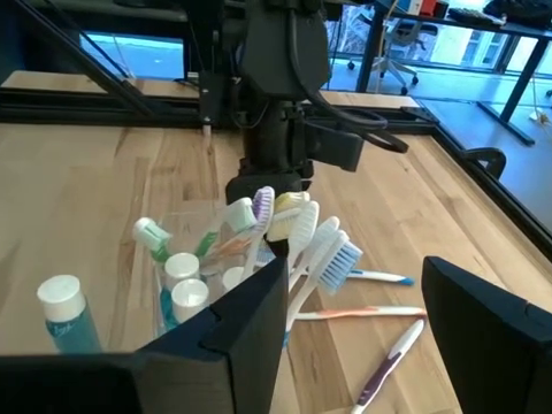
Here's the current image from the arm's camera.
At its longest, the white lid at (61,298) measures roughly 2.9 cm.
